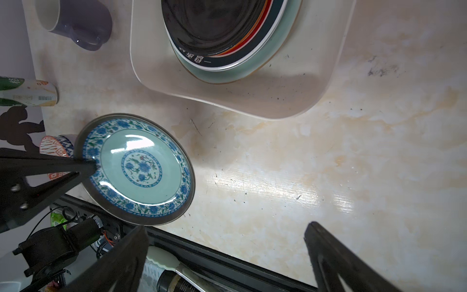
What is the position of the lavender mug relative to the gripper's fingertip point, as x, y, z in centimeters with camera axes x forward, y left, z up? -> (19.9, 26.7, 25.2)
